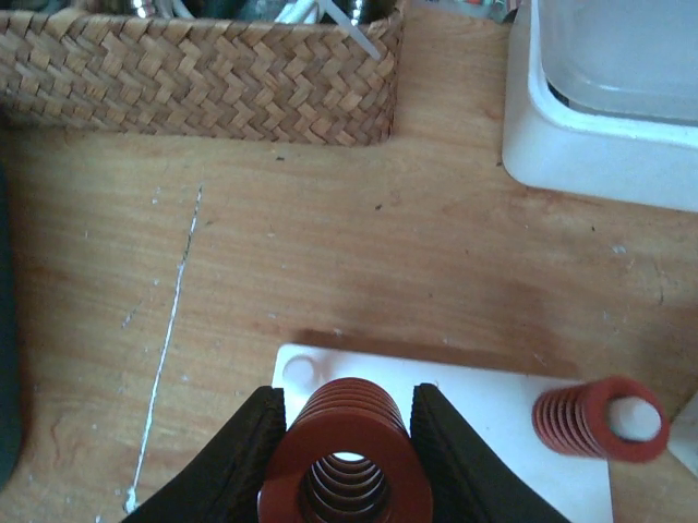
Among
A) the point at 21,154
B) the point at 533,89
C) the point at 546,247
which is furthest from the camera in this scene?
the point at 21,154

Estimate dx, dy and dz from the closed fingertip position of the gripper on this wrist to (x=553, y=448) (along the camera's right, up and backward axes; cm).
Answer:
(9.3, -5.2, -9.3)

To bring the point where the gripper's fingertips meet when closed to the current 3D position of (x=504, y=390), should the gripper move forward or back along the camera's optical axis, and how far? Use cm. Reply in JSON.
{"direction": "forward", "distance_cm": 10.8}

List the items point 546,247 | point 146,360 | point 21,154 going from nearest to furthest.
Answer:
point 146,360 < point 546,247 < point 21,154

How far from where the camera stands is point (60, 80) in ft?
0.751

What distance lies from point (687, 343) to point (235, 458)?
0.262 m

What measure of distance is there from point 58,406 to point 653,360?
31.3cm

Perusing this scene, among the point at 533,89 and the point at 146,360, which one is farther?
the point at 146,360

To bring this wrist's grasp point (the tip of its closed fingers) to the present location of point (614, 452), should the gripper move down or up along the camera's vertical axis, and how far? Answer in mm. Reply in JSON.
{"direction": "down", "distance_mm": 36}

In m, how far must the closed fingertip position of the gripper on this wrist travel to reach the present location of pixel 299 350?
0.119

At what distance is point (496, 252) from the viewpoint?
24.8 cm

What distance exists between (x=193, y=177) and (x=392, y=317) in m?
0.151

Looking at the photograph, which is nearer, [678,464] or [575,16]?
[575,16]

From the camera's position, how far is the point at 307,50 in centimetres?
19.8

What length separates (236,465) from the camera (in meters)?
0.062

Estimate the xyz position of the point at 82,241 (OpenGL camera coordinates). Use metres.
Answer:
(-0.156, 0.011, -0.249)

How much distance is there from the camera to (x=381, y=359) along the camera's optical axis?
0.209 metres

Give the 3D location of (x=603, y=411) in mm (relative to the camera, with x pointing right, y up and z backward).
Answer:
(94, -55, -152)

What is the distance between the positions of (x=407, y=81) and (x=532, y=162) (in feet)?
0.362

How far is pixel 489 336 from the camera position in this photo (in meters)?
0.229

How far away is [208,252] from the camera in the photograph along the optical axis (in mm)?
247

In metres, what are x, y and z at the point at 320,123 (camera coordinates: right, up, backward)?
(-0.014, 0.077, -0.239)

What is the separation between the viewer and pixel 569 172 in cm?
23.7

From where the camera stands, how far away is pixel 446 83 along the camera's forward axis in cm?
29.5

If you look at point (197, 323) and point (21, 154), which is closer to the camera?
point (197, 323)

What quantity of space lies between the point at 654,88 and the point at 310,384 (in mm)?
188

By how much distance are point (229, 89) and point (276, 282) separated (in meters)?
0.107
